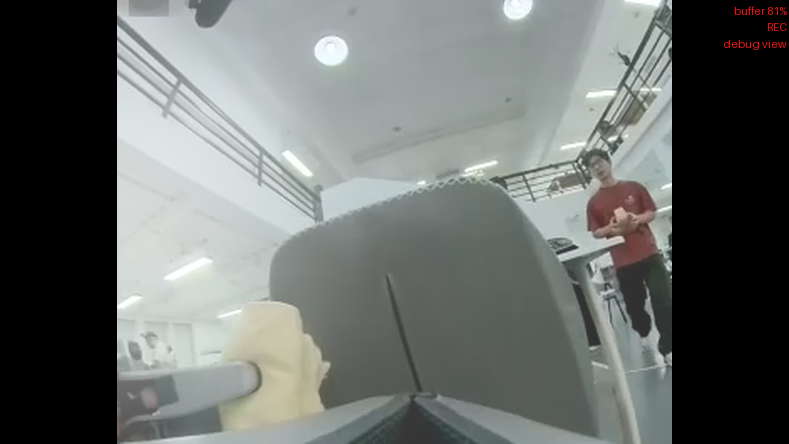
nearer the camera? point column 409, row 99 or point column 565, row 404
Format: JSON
{"value": "point column 565, row 404"}
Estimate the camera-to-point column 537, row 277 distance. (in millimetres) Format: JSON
{"value_mm": 248}
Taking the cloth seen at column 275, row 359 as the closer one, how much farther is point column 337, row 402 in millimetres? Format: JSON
{"value_mm": 55}
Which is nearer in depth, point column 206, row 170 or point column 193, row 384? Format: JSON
{"value": "point column 193, row 384"}
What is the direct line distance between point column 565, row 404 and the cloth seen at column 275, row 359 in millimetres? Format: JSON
{"value_mm": 316}
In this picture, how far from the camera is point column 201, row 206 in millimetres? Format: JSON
{"value_mm": 2658}
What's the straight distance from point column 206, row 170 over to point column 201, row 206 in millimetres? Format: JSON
{"value_mm": 506}
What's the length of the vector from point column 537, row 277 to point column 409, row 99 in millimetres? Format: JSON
{"value_mm": 6894}
